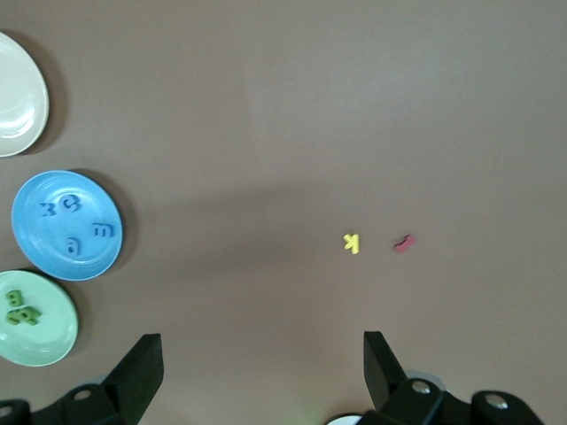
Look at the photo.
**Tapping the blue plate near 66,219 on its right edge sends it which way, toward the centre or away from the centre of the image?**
away from the centre

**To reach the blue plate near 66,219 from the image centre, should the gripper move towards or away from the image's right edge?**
away from

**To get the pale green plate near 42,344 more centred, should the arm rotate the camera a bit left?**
yes

